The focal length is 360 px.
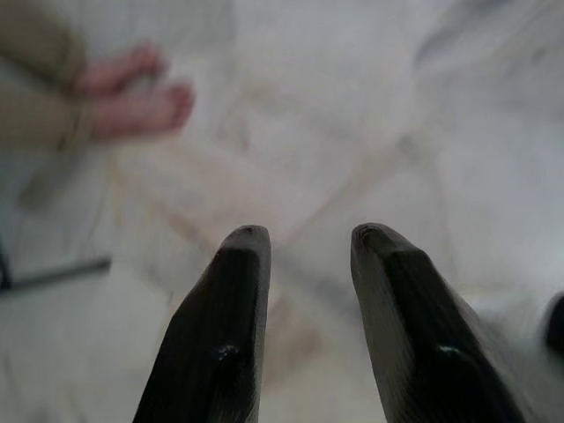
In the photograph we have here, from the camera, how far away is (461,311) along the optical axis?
6.0 cm

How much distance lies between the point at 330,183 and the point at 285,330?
0.285 meters

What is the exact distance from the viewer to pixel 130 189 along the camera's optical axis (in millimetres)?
797

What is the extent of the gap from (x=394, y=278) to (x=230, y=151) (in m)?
0.684

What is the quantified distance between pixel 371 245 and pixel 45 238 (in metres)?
0.943

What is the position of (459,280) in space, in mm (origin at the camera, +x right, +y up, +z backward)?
(306, -126, -619)

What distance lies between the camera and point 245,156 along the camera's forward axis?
2.339ft

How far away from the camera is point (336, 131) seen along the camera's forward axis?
67.7cm

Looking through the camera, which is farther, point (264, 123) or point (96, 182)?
point (96, 182)

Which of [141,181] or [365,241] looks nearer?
[365,241]

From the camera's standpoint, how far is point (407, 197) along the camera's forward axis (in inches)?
25.35

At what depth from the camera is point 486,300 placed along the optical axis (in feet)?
1.994

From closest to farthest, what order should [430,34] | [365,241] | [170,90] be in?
1. [365,241]
2. [430,34]
3. [170,90]

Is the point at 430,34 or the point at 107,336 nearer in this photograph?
the point at 430,34

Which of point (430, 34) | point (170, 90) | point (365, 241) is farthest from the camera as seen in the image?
point (170, 90)

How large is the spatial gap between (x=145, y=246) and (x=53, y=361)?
356mm

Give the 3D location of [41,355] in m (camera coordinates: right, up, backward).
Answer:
(-0.561, -0.339, -0.817)

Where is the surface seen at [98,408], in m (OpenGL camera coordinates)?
(-0.421, -0.451, -0.797)

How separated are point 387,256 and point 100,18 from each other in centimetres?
100.0

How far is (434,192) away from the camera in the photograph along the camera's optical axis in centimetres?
63.8

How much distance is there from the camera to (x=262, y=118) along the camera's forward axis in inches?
28.10

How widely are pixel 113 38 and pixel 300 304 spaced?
2.427 feet

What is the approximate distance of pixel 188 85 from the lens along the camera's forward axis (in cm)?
77.5
